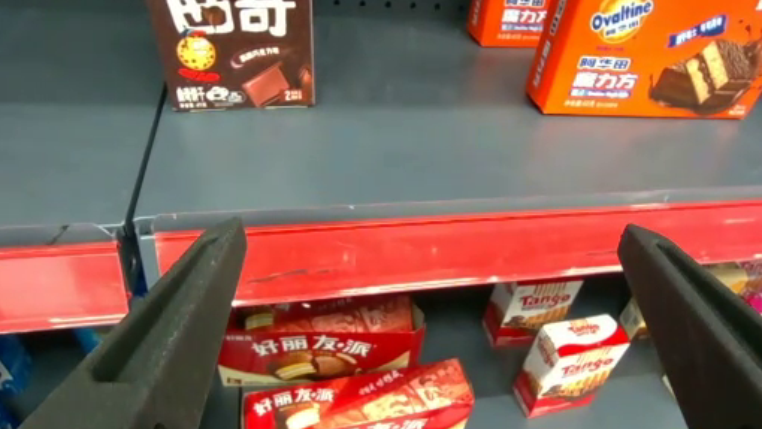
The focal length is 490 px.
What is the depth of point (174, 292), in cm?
9.5
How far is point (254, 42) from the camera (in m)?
0.29
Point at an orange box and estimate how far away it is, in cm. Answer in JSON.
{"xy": [658, 48], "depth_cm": 32.4}
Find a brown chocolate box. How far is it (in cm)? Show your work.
Position in the image: (232, 26)
Edges: (158, 47), (312, 40)
Apparent size = sqrt((312 - 158)^2 + (47 - 40)^2) = 154 px
True size ≈ 8.9 cm
Distance from the camera = focal length * true size / apparent size = 490 * 8.9 / 154 = 28.3 cm
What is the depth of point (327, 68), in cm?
37.6
